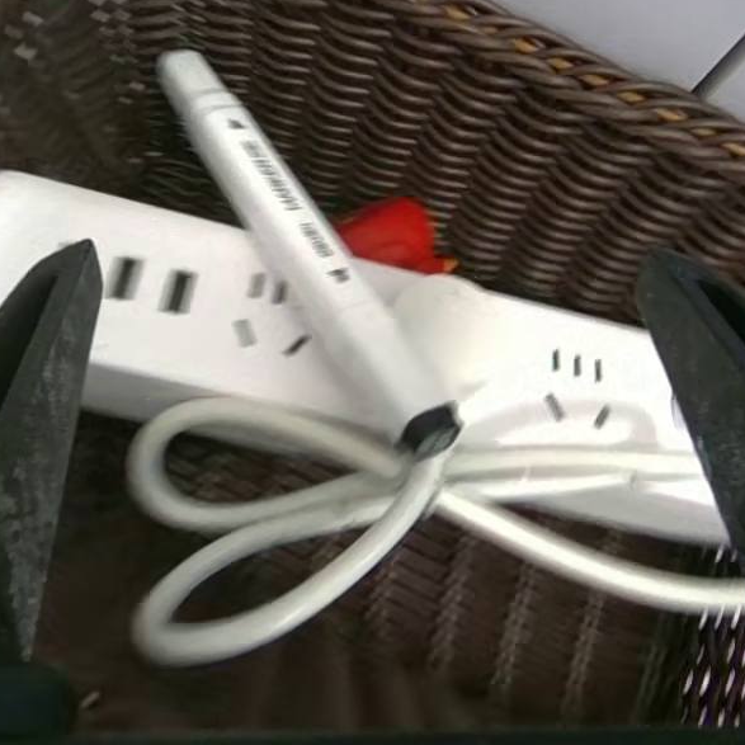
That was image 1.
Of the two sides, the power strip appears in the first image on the right.
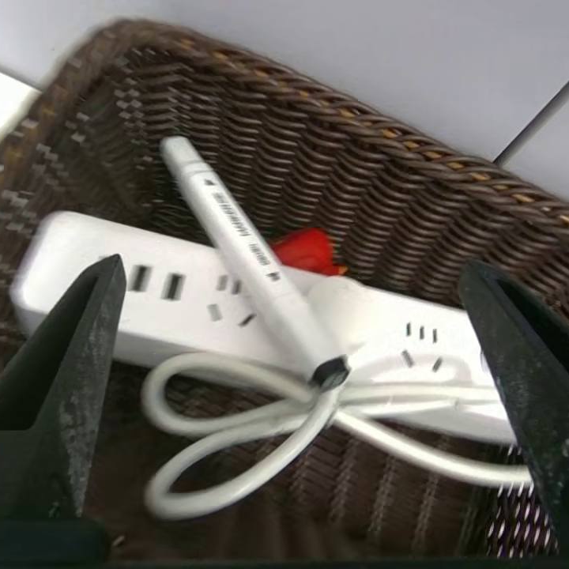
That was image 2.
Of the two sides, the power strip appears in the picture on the right.
